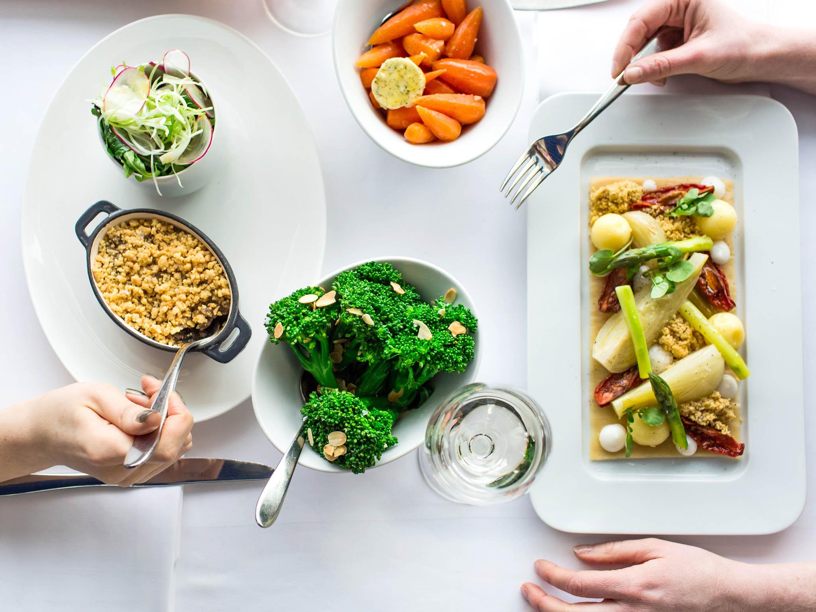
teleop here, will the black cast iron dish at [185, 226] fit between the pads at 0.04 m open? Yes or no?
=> no
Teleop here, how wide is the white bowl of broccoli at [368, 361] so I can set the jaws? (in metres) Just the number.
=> 0.180
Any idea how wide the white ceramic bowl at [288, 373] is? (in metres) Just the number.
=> 0.183
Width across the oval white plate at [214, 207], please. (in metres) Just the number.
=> 0.245
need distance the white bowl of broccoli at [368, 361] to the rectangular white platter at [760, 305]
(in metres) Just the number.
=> 0.329
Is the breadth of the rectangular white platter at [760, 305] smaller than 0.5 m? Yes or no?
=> yes
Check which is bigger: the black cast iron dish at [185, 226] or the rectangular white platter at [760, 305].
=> rectangular white platter
